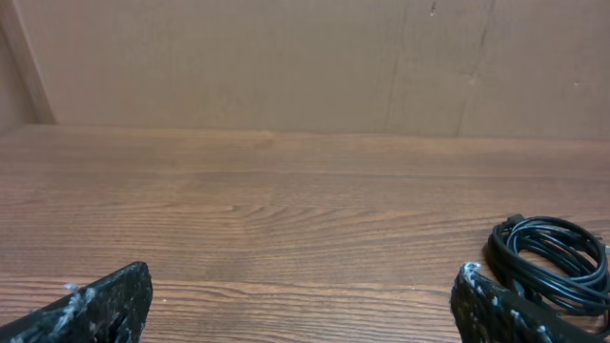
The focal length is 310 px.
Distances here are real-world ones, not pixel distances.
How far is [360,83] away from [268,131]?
202mm

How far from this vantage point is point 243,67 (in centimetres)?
57.0

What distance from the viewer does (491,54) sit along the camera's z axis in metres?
0.556

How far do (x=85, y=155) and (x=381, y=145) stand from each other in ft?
1.695

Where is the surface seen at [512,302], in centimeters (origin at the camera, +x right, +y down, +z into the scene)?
(4.8, 3.0, 7.1)

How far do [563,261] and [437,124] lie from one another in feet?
1.175

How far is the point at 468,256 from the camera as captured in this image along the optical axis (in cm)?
33.7

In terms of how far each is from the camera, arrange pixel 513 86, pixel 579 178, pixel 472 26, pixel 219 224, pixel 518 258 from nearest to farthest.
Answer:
pixel 518 258
pixel 219 224
pixel 579 178
pixel 472 26
pixel 513 86

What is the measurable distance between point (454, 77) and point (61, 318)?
64.3 centimetres

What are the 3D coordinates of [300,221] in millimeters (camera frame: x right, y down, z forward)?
(-7, 60, 381)

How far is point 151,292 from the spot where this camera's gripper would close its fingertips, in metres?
0.048

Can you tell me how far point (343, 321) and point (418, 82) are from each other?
0.470m

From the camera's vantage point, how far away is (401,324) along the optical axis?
265 millimetres

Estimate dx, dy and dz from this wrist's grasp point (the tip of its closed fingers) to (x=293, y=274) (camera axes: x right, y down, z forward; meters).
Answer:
(-0.012, 0.069, 0.213)

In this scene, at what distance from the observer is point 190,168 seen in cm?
48.6

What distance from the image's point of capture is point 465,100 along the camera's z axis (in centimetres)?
59.7

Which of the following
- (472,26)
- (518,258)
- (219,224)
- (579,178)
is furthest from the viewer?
(472,26)

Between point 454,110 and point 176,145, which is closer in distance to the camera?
point 176,145

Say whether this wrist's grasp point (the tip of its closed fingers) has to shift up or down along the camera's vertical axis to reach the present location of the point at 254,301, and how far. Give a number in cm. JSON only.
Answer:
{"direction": "down", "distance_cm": 8.3}

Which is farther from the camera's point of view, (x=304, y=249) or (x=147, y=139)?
(x=147, y=139)

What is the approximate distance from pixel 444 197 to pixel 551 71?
368mm

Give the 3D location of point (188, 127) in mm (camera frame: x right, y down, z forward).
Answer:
(-239, -92, 628)

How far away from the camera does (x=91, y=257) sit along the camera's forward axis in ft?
1.046

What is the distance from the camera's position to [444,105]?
23.68 inches

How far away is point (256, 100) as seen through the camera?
600 mm

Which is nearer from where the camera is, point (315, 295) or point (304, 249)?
point (315, 295)

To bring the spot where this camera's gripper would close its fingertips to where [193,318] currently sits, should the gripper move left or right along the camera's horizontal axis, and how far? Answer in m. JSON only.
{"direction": "left", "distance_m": 0.096}
